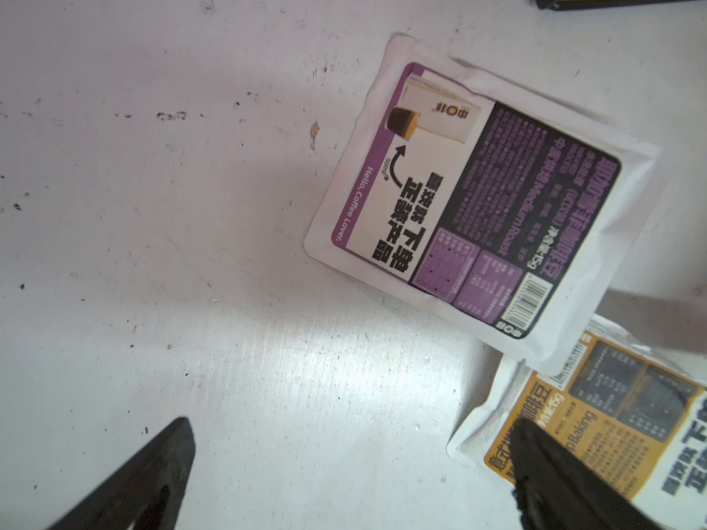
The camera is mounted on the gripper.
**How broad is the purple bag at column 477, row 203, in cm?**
13.9 cm

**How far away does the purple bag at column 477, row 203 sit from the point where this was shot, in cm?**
14.5 cm

